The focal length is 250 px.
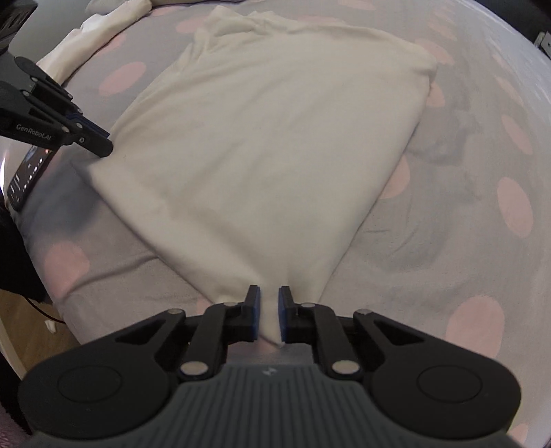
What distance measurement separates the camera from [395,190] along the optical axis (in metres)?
0.181

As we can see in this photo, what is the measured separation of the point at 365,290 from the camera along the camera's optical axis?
6.32 inches

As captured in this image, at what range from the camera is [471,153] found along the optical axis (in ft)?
0.639

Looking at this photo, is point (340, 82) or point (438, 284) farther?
point (340, 82)

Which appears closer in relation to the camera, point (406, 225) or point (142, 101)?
point (406, 225)

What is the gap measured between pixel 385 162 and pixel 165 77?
0.238m

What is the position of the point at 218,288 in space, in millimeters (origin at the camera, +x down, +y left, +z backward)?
(38, 33, -162)

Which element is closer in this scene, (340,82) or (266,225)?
(266,225)

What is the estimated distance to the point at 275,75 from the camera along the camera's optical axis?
0.704 feet

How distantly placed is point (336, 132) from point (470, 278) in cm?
16.4

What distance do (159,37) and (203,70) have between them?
154 mm

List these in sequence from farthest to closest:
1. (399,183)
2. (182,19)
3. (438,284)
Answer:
(182,19) > (399,183) > (438,284)

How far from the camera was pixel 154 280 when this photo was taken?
172 millimetres

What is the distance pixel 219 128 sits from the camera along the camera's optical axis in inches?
7.83

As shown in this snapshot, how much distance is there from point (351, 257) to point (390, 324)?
95mm

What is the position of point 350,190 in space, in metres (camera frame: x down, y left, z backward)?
(-0.028, -0.058, -0.173)

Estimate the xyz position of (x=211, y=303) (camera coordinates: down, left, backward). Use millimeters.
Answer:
(49, 39, -166)

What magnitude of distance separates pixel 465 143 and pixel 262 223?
0.751 ft

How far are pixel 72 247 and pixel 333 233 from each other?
0.743ft

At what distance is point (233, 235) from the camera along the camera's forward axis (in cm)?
17.1

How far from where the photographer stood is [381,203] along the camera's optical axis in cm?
17.9

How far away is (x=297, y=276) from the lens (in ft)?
0.526

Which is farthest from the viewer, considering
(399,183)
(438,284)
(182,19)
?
(182,19)
